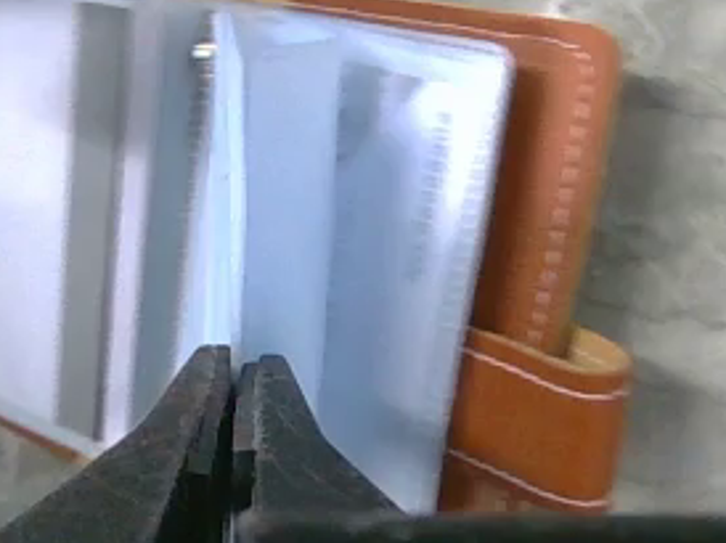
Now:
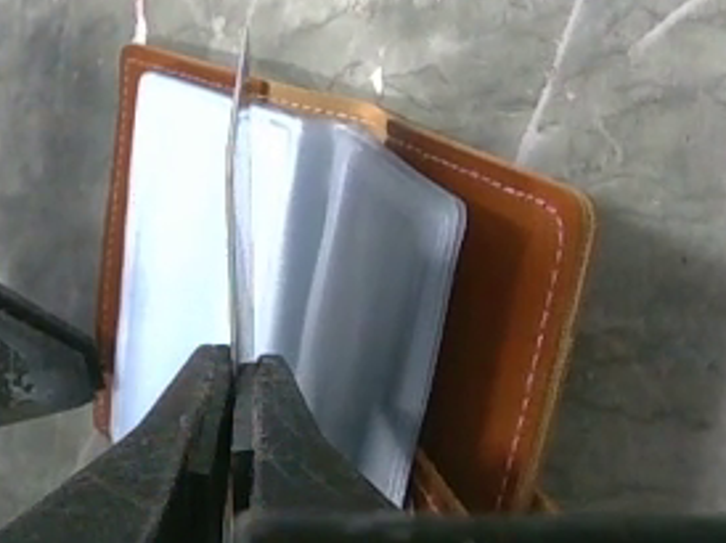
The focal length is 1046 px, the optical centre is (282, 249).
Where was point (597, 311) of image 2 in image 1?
[613, 207]
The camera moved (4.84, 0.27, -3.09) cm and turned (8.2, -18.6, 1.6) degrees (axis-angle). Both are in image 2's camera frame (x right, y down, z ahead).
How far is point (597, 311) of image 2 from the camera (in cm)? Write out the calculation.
In image 1: (613, 207)
Lens distortion: small
Corrected for the turn = (613, 207) rotated by (-8.2, 18.6, -1.6) degrees = (1050, 348)
Parallax in x = 1050 - 597 = 453 px
Pixels from centre = 1050 - 282 = 768 px
Depth = (focal length * move right - pixels from centre * move ahead) / parallax = (1046 * 4.84 - 768 * (-3.09)) / 453 = (5062.64 - (-2373.12)) / 453 = 7435.76 / 453 = 16.4 cm
